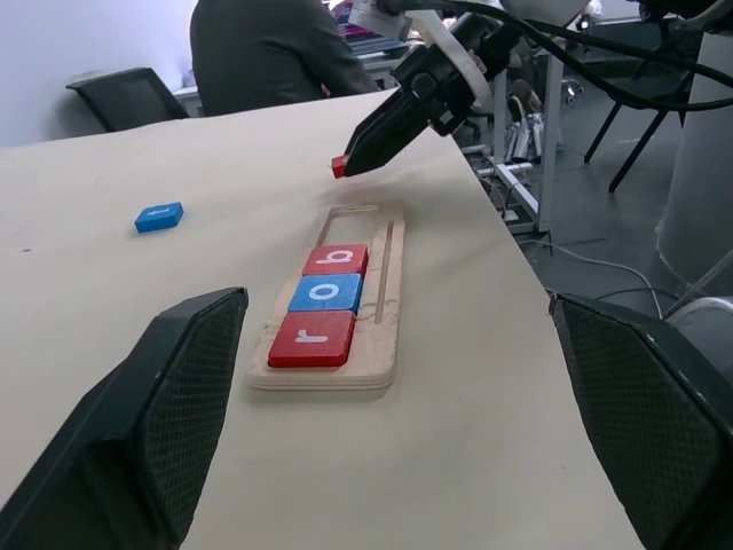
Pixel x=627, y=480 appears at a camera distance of 7cm.
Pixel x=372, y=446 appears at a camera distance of 15cm.
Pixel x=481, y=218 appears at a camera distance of 28cm.
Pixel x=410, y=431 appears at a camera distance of 15cm.
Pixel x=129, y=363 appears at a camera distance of 7cm.
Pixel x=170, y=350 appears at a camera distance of 7cm.
